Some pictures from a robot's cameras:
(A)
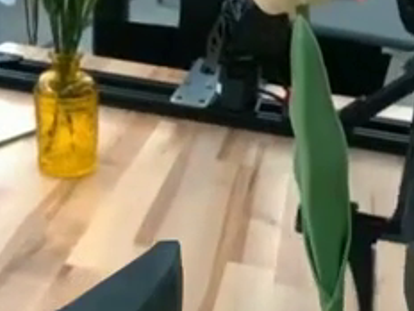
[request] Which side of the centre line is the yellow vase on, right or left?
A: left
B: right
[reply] A
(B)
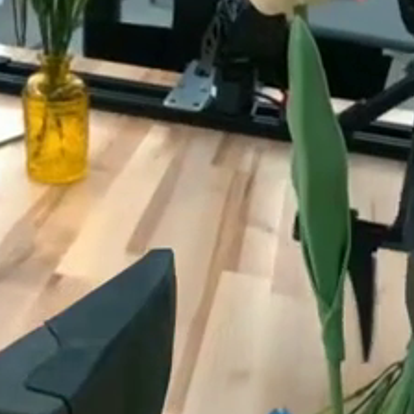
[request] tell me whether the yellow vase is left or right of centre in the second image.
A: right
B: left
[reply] B
